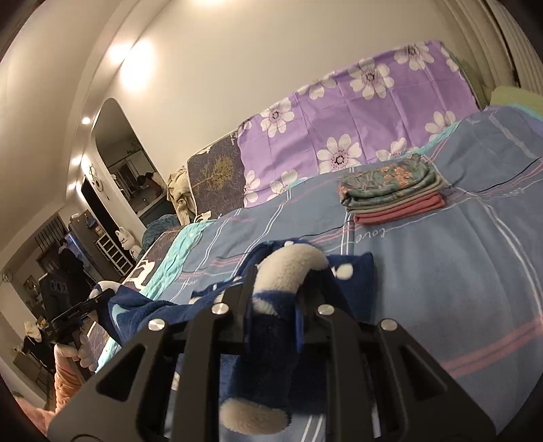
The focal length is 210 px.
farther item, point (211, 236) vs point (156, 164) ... point (156, 164)
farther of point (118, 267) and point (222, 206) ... point (118, 267)
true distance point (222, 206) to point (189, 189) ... 35 cm
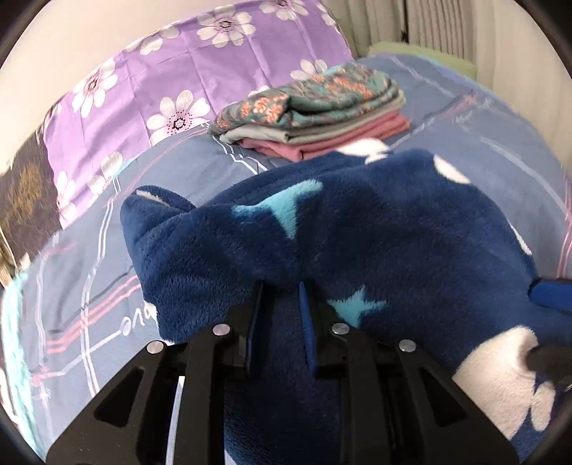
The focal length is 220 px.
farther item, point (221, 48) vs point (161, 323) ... point (221, 48)
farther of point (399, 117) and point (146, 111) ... point (146, 111)
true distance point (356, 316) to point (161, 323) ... 11 cm
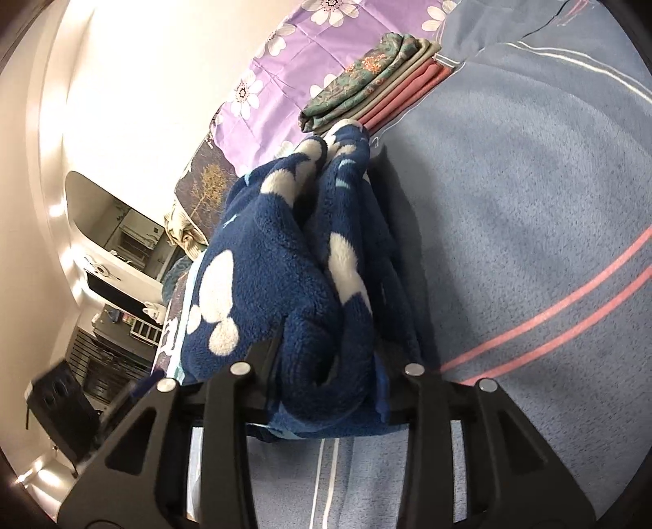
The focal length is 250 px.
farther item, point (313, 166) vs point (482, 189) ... point (313, 166)
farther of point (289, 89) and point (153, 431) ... point (289, 89)
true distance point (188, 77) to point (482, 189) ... 145 cm
